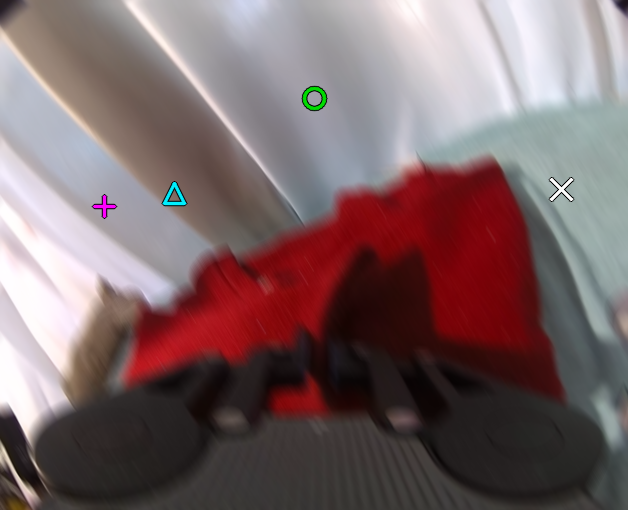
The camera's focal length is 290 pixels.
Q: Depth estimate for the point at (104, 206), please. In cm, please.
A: 37.6
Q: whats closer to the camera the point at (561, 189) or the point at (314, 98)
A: point at (561, 189)
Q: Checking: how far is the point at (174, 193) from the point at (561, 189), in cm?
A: 41.5
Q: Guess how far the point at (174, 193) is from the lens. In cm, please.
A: 34.8
